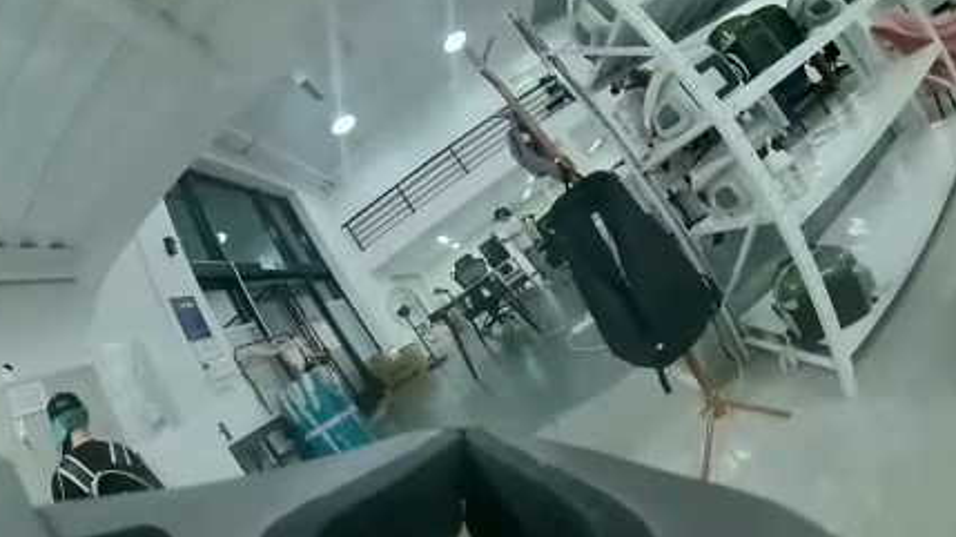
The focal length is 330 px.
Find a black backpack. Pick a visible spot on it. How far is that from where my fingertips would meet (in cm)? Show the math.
Where the fingertips would meet: pixel (442, 423), depth ~ 10.7 cm
Black backpack: pixel (627, 275), depth ~ 86.6 cm
Ahead = object depth - fingertip depth = 86.6 - 10.7 = 75.9 cm
Right of the fingertips ~ 45.6 cm
Down from the fingertips ~ -2.6 cm
Straight-line distance = sqrt(ahead**2 + right**2 + down**2) = sqrt(75.9**2 + 45.6**2 + (-2.6)**2) = 88.6 cm
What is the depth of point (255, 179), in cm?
540.0
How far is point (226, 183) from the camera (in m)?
4.949
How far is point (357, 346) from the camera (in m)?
5.778
